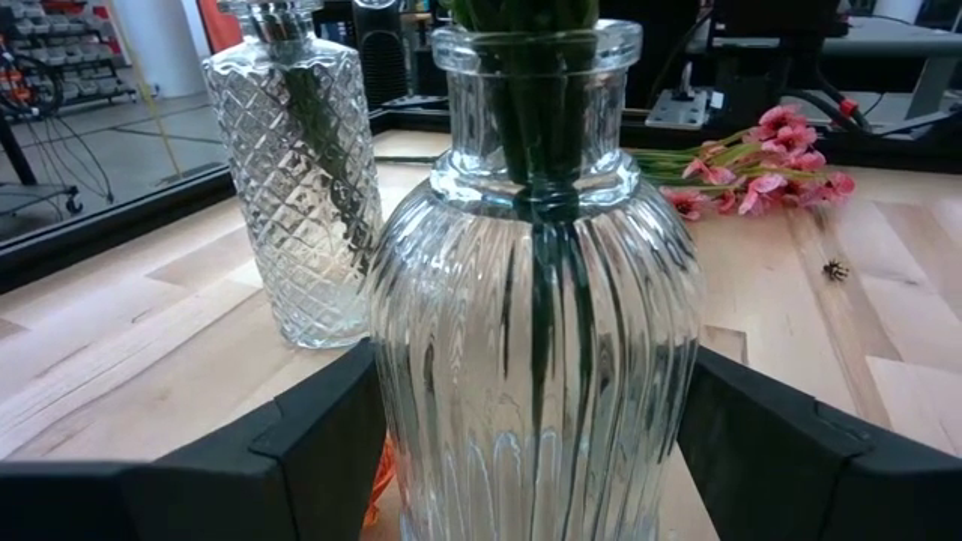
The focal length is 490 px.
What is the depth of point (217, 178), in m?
0.36
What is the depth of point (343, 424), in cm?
7.8
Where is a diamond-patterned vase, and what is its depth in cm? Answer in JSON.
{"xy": [286, 84], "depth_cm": 16.2}
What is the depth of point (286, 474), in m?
0.06
